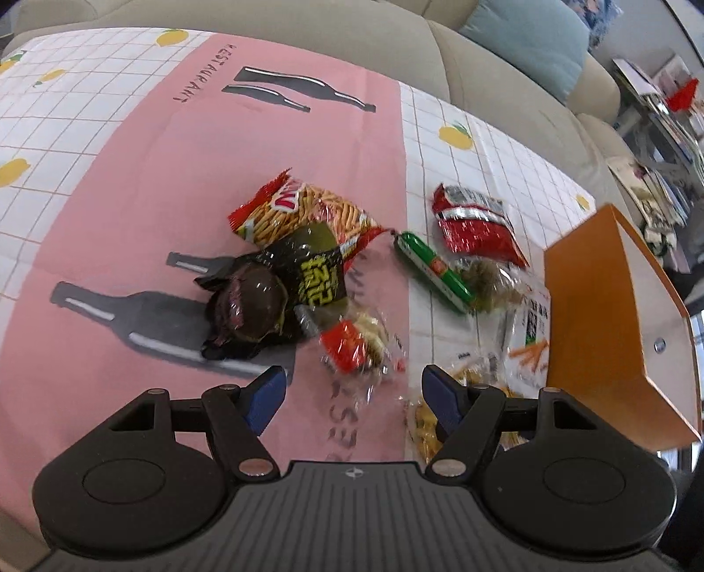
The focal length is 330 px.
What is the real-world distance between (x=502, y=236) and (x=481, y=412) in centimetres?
26.0

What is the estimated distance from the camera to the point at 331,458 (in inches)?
7.23

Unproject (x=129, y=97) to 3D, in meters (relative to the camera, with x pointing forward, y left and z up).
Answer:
(0.231, 0.232, 0.205)

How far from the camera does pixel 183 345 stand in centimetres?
17.8

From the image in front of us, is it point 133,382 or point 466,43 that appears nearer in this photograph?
point 133,382

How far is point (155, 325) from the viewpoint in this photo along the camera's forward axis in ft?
0.57

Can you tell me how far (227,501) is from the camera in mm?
51

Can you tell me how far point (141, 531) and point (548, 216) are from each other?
0.52 meters

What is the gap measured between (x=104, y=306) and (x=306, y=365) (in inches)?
5.45

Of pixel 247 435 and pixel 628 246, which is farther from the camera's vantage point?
pixel 628 246

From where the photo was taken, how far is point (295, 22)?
0.40 metres

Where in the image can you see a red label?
(356, 346)

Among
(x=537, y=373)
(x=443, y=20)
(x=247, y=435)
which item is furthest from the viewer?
(x=443, y=20)

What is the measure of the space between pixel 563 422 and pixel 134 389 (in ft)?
0.68

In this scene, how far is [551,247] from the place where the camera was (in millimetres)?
353

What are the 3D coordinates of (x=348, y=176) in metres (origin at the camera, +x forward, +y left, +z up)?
(0.286, 0.006, 0.110)

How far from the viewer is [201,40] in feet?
1.02

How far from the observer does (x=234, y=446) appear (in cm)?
6.7
